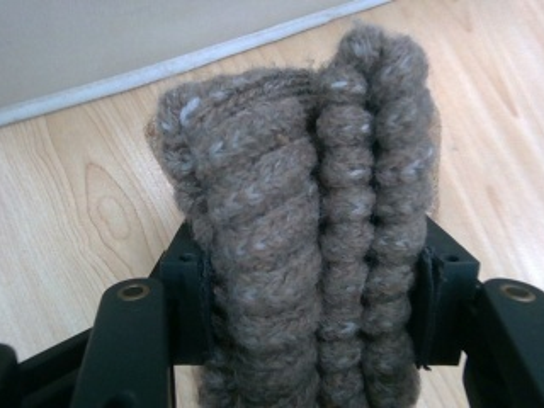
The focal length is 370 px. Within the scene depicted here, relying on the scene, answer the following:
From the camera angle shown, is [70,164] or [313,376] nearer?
[313,376]

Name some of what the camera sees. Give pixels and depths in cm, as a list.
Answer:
- folded brown knitted cloth (311,196): 7.3 cm

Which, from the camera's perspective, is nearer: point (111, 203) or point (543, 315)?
point (543, 315)

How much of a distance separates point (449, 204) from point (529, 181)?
0.071 m

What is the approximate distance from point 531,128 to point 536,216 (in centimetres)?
6.6

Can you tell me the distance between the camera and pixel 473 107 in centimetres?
26.2

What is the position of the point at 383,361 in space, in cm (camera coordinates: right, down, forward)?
(2.4, 3.4, 7.9)

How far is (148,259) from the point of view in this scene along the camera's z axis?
0.196 meters

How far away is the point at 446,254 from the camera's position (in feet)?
0.249

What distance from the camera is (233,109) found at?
7.0 centimetres

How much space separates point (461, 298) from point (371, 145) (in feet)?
0.117

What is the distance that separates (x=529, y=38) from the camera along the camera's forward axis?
28.5 centimetres

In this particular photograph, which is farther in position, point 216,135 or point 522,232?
point 522,232

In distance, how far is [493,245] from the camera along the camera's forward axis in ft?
0.810

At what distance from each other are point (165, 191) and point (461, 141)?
19.9 centimetres

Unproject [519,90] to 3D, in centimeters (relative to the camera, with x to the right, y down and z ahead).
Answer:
(18.5, -8.5, 27.4)

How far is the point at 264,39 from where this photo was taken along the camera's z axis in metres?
0.227

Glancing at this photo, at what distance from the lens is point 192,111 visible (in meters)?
0.070
